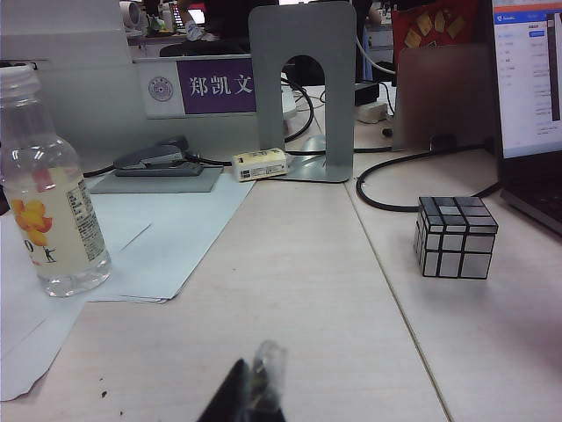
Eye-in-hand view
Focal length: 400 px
- Distance of the bottle at (41, 179) from the gripper fingertips?
- 12.2 in
- How far in front of the tool tip does the cube at (455, 228) sit along the tool axis, ignoring sideways offset?
- 9.2 in
- Left of the end effector or right of it, where's the cube at (455, 228)?
- Right
